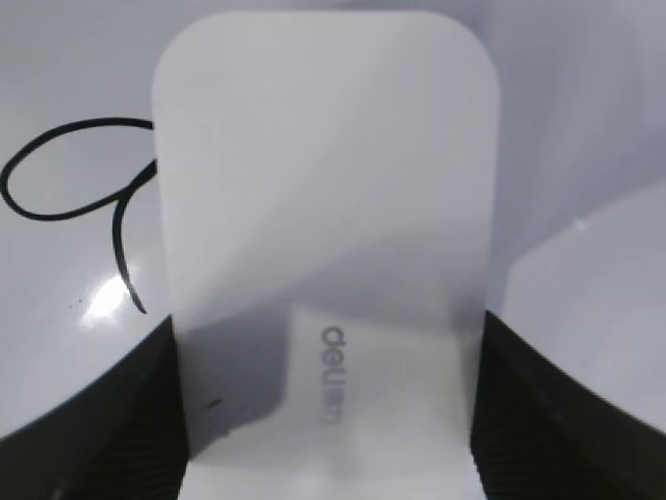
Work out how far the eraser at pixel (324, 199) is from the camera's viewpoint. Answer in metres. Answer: 0.090 metres.
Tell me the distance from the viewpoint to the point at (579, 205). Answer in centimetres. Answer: 16.0 centimetres.
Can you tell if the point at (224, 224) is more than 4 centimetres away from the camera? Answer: Yes.
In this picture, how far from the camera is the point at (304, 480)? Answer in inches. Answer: 4.2 inches.
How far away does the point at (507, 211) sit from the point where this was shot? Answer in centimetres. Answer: 16.0 centimetres.
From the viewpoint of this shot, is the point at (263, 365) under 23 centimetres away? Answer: Yes.
